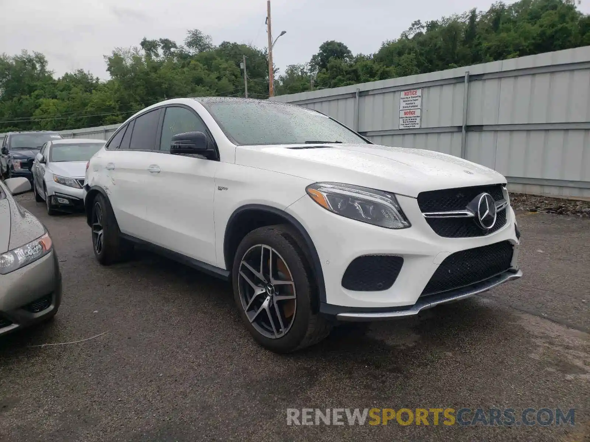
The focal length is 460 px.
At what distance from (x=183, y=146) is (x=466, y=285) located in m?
2.10

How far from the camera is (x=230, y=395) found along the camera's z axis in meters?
2.52

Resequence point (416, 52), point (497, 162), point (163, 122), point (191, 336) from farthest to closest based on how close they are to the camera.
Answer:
1. point (416, 52)
2. point (497, 162)
3. point (163, 122)
4. point (191, 336)

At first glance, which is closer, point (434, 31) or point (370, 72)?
point (370, 72)

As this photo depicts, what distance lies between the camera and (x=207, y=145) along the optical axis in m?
3.30

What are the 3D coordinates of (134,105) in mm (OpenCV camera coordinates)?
(-17803, -12857, 50750)

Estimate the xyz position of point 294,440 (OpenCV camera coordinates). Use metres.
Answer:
(0.00, 1.03, 2.15)

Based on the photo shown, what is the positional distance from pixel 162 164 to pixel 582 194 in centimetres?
718

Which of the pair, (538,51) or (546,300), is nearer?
(546,300)

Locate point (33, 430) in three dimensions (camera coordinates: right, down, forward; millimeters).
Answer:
(-1296, 1038, 2268)

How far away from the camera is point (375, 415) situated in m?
2.32

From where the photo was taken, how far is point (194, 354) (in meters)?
3.01

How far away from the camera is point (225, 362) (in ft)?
9.48

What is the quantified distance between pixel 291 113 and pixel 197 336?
2.08 meters

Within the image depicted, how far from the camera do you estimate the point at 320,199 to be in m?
2.56

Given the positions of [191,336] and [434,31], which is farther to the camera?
[434,31]

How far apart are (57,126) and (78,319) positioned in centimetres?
6259

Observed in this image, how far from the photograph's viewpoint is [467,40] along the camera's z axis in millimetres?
50406

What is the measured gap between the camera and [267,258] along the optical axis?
288 centimetres

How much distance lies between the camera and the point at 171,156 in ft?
12.7

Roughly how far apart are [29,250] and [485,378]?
9.71ft

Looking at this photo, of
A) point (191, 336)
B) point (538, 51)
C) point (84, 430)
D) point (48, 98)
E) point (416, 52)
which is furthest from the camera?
point (48, 98)

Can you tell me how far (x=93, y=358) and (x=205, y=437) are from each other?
1.22 meters
